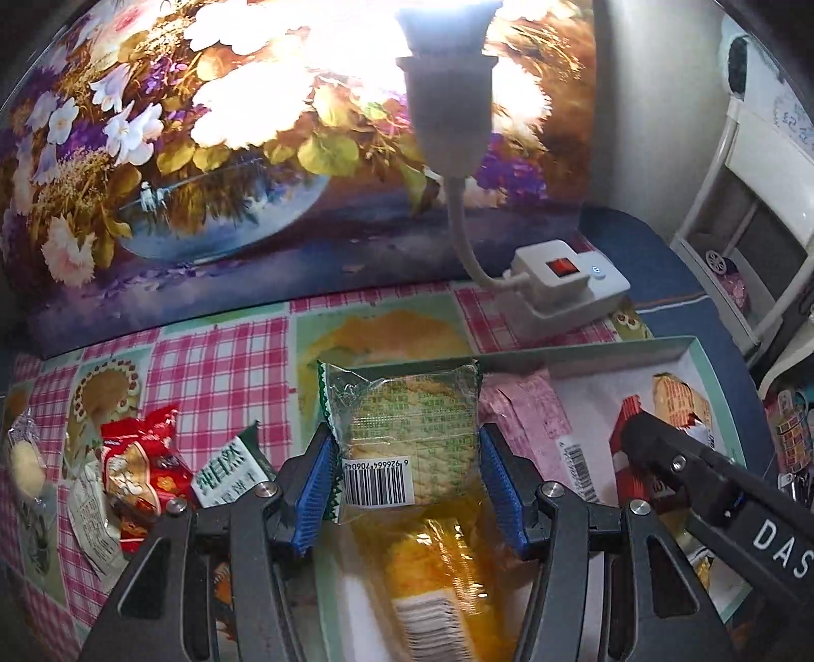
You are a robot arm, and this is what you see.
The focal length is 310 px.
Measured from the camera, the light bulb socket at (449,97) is 3.2 inches away.
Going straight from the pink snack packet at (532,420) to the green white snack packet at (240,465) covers 5.6 inches.
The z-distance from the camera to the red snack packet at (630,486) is 3.7 inches.
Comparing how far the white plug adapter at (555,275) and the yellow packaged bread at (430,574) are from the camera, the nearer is the yellow packaged bread.
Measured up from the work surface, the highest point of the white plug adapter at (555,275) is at 2.1 inches.
